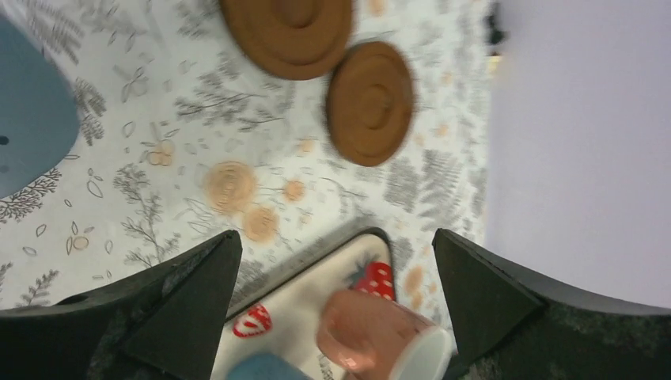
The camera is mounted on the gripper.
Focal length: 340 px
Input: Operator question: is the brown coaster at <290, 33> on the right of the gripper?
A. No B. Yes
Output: A.
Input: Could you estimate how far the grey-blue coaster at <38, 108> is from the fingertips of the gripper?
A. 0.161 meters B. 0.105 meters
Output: A.
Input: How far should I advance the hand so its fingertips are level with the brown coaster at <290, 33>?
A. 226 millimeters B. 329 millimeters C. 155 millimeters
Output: C.
